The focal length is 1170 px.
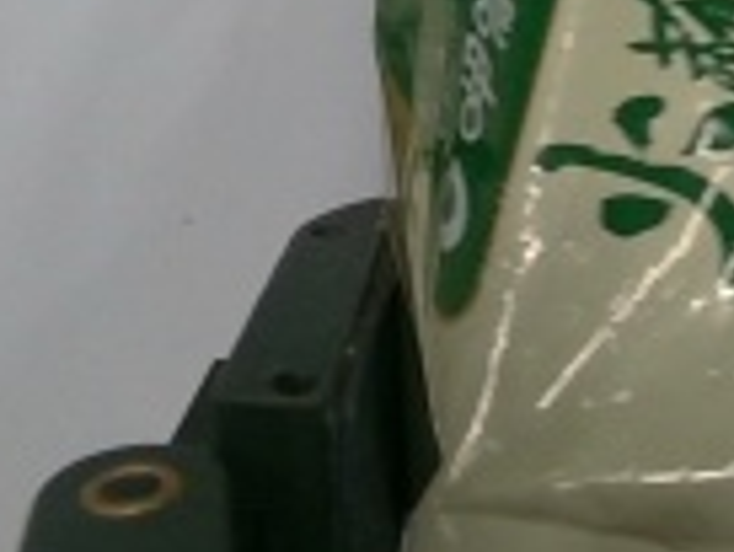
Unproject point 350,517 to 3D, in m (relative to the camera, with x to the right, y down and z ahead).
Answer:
(-0.001, 0.015, 0.075)

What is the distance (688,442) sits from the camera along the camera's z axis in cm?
11.7

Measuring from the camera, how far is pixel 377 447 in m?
0.08

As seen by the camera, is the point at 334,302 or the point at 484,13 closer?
the point at 334,302

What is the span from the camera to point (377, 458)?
0.08 m

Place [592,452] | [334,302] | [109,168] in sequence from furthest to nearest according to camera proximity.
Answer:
[109,168]
[592,452]
[334,302]

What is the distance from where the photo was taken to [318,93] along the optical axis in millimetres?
145

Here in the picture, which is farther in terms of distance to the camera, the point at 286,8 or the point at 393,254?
the point at 286,8

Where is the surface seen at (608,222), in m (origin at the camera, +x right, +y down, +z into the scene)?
(0.028, -0.006, 0.131)

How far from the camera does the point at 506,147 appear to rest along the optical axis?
13.6 centimetres

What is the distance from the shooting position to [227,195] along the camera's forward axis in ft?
0.46

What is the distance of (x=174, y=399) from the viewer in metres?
0.13

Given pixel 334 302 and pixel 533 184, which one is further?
pixel 533 184

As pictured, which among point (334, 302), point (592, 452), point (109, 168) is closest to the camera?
point (334, 302)

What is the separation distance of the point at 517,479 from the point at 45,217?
6.3 cm

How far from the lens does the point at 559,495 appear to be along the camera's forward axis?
11.8 cm

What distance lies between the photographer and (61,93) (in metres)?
0.15

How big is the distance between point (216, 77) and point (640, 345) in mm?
62

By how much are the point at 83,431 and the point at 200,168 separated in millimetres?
33

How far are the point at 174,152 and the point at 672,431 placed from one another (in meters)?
0.07

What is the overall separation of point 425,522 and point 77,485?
0.175ft

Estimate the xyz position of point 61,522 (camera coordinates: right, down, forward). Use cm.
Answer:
(-1.7, 1.4, 6.8)
